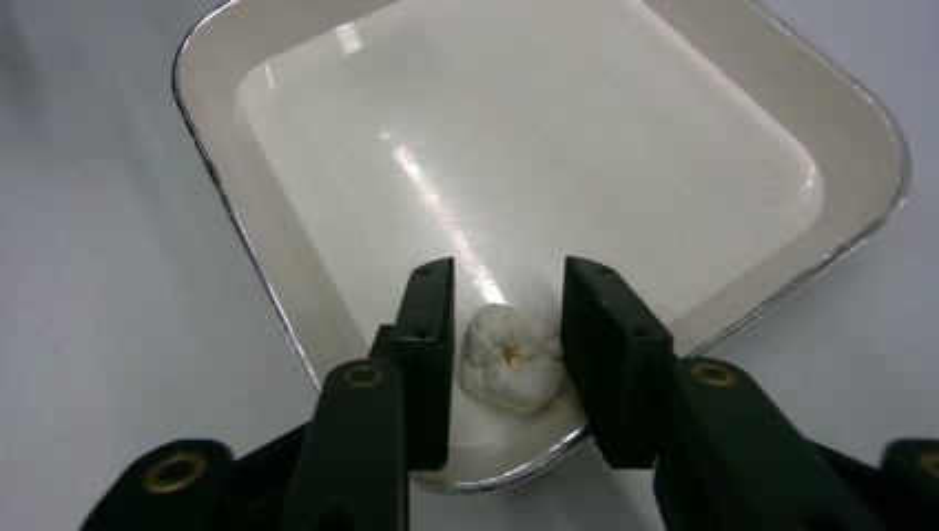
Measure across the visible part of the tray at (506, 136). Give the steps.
Real size ≈ 16.0 cm
Edges: (224, 202), (901, 134)
Apparent size = √((901 − 224)² + (202 − 134)²) = 680 px
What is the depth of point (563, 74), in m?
0.146
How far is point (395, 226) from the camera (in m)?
0.126
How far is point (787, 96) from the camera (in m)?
0.132
